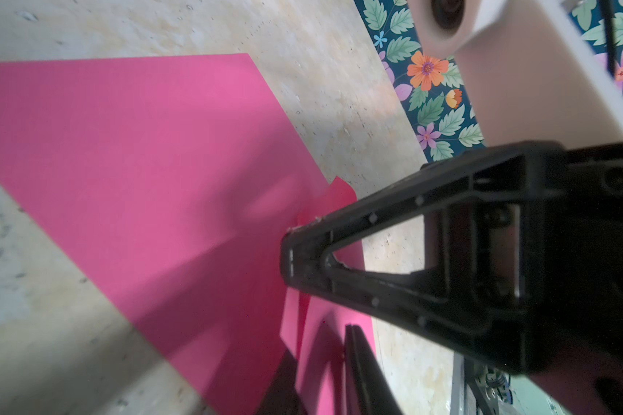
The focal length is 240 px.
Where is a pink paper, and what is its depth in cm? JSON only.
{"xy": [152, 159], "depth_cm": 10.2}
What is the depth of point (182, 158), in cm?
11.2
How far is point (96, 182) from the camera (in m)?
0.086
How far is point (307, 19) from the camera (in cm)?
28.9
